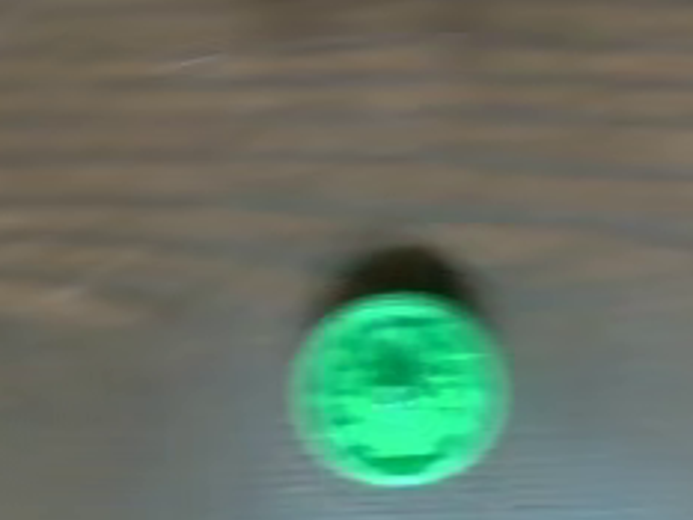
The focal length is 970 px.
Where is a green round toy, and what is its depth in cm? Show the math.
Pixel: (403, 390)
Edge pixels: (400, 292), (400, 485)
Size in pixels = 485 − 292 = 193 px
Actual size ≈ 5.2 cm
Depth = focal length × actual size ÷ size in pixels = 970 × 5.2 ÷ 193 = 26.1 cm
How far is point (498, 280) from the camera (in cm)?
27.5
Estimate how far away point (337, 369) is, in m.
0.256
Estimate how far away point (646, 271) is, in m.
0.273
